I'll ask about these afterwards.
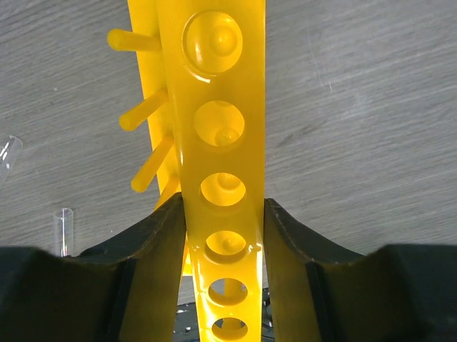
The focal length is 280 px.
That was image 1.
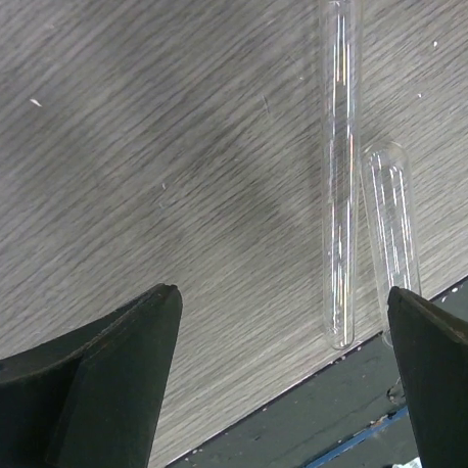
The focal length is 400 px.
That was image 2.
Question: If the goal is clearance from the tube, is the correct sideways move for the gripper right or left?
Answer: left

